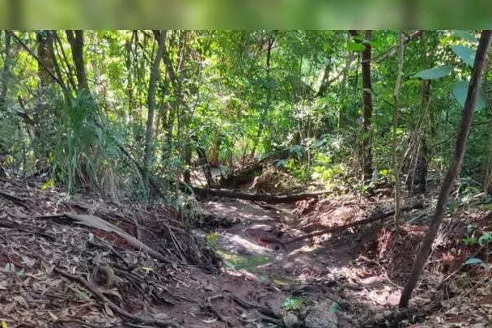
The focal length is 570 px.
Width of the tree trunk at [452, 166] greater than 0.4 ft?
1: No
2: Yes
1
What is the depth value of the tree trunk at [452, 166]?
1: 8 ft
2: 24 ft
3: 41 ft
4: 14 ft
4
